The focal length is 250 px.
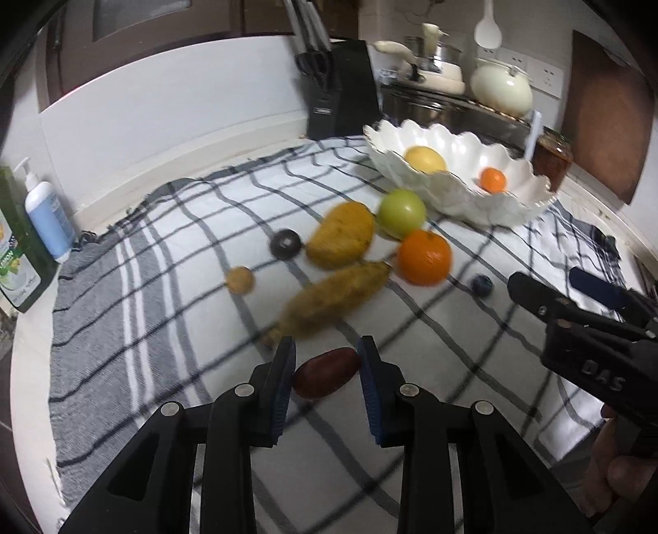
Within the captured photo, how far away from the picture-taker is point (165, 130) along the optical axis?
31.7 centimetres

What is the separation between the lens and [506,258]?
0.23m

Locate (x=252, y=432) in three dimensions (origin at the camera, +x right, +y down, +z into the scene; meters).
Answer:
(-0.021, 0.044, 0.061)

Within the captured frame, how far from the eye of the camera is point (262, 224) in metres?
0.26

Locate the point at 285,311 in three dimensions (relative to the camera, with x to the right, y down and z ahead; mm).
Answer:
(-27, 21, 164)

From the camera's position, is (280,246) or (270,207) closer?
(280,246)

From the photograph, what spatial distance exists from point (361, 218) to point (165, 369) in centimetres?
19.8

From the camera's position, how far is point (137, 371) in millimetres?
143

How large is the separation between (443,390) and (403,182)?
0.21 m

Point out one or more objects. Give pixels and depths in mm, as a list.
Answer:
- dark red oval fruit [327,372]: 102 mm

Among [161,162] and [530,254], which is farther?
[161,162]

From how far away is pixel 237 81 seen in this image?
0.34 meters

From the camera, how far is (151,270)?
0.22 meters

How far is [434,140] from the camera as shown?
37.4 centimetres

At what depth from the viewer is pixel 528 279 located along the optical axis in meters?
0.11

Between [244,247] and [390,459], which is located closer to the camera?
[390,459]

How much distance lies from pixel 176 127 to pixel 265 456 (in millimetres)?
481

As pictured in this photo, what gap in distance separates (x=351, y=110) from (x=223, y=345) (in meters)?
0.48
